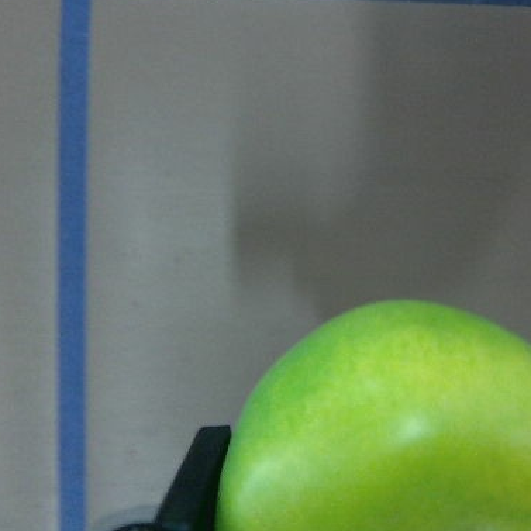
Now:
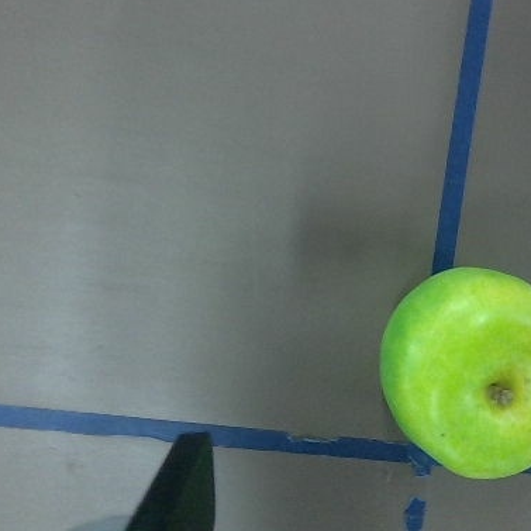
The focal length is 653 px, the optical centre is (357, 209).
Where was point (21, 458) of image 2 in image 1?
out of view
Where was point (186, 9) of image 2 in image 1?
[395, 132]
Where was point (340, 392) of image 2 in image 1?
out of view
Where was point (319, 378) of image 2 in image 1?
out of view
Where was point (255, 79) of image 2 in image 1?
[476, 198]
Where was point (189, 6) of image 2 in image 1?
[398, 128]
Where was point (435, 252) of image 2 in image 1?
out of view
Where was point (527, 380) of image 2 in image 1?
out of view
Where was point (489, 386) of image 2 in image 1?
out of view
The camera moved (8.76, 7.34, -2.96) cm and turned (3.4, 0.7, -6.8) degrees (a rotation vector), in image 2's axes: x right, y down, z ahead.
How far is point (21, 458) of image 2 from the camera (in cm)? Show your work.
In image 1: out of view, so can't triangulate
Depth by eye ≈ 29.1 cm
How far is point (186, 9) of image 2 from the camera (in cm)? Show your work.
In image 1: (395, 132)
Lens distortion: small
Corrected for the turn = (395, 132) rotated by (-3.4, -0.7, 6.8) degrees = (393, 176)
Shift in x = 393 − 186 = 207 px
Pixels from centre = 393 − 357 = 36 px
Depth = (focal length × move right − pixels from centre × move ahead) ÷ shift = (653 × 8.76 − 36 × (-2.96)) ÷ 207 = (5720.28 − (-106.56)) ÷ 207 = 5826.84 ÷ 207 = 28.1 cm
